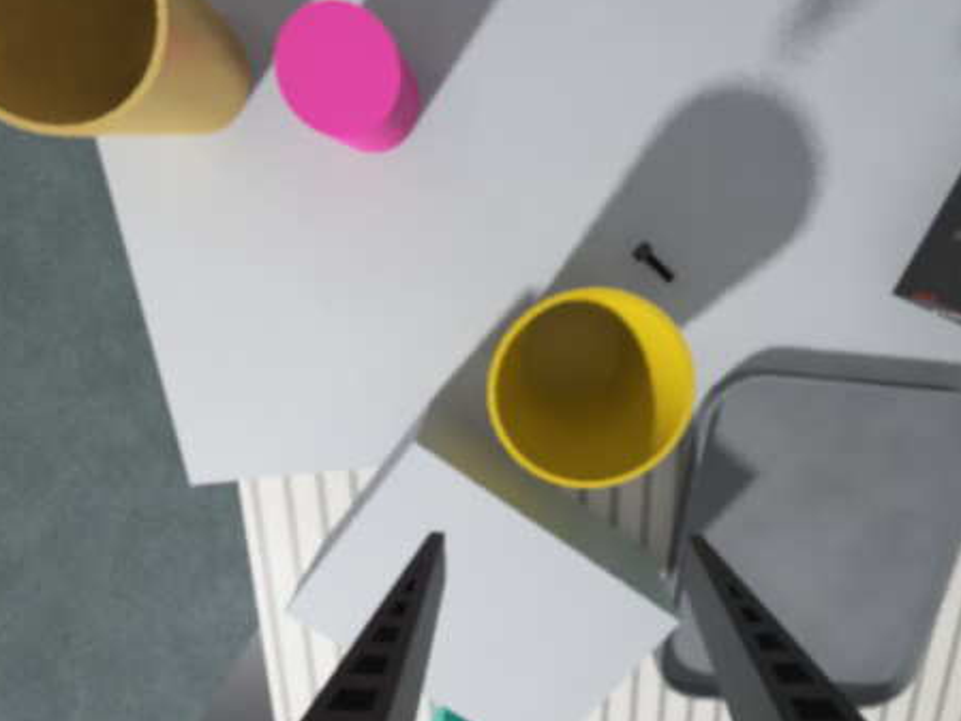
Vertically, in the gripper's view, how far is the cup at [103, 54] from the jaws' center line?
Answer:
Up by 16.5 centimetres.
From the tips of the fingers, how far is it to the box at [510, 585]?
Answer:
Around 13.1 centimetres.
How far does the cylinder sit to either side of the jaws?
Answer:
Left by 8.7 centimetres.
